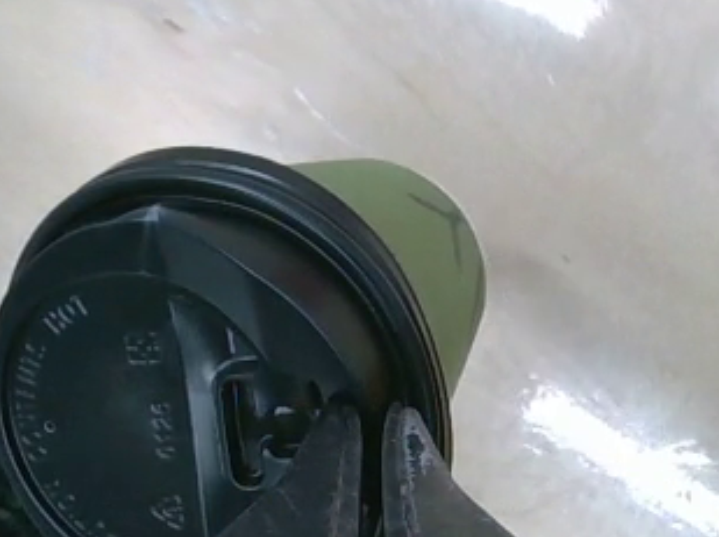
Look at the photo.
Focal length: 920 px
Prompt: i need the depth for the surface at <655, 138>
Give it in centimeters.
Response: Roughly 32.0 cm from the viewpoint.

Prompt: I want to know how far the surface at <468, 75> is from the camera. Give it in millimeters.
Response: 339 mm or so.

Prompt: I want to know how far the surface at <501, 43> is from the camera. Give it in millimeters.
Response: Somewhere near 334 mm.

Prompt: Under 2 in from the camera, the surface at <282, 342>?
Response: no

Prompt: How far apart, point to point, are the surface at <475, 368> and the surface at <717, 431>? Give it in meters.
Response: It's about 0.090 m.

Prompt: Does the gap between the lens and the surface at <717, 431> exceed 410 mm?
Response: no

